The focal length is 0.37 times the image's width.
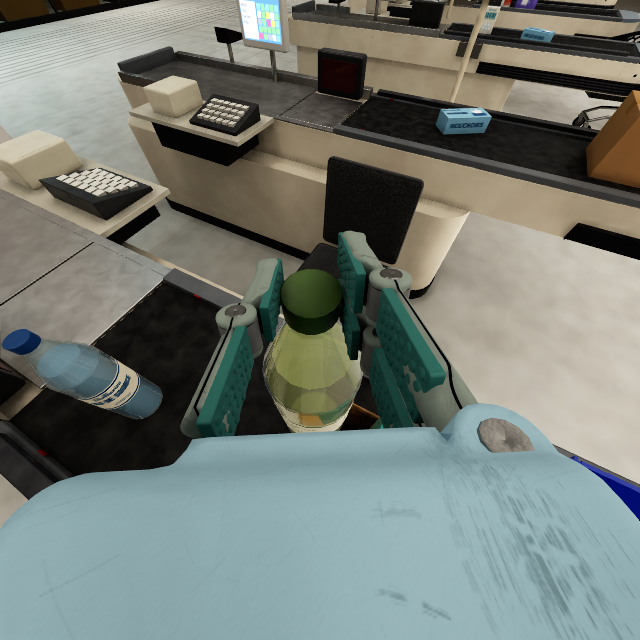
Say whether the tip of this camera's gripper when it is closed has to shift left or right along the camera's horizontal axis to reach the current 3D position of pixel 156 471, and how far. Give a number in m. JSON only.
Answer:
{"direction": "left", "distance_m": 0.019}

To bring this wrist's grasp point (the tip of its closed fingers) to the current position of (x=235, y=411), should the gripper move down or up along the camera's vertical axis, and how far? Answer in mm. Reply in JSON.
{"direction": "down", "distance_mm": 42}

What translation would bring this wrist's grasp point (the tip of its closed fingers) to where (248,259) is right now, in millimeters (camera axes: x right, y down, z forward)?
(-555, -458, 1902)

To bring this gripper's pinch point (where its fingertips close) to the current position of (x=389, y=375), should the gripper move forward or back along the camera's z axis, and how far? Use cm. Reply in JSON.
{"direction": "back", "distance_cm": 4.2}

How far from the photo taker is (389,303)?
0.253ft

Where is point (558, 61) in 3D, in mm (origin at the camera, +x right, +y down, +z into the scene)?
(2002, -2170, 2177)

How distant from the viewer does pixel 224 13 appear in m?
6.95

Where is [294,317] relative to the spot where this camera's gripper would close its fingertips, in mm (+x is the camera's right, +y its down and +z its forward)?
(-7, 14, -7)

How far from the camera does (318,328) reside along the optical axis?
128mm

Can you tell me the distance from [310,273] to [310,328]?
2.9 centimetres

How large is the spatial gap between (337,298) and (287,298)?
0.079ft

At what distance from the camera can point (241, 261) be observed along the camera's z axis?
2019mm

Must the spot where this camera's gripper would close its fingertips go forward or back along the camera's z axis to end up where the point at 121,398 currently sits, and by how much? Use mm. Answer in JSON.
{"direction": "forward", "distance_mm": 348}

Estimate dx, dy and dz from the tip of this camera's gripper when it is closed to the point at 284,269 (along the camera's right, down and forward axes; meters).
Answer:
(-0.266, -0.369, 1.848)

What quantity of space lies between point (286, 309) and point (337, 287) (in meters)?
0.03

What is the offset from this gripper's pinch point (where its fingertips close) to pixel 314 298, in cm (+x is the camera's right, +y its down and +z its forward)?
(0.2, 0.5, -0.5)

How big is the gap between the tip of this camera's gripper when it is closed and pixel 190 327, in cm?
66.3

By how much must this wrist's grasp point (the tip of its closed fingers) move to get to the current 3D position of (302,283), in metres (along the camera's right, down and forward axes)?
(-0.004, -0.003, 0.000)

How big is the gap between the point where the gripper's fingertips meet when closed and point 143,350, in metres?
0.70

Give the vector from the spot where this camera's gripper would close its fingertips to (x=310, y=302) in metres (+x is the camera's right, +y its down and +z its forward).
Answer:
(0.000, 0.007, -0.006)
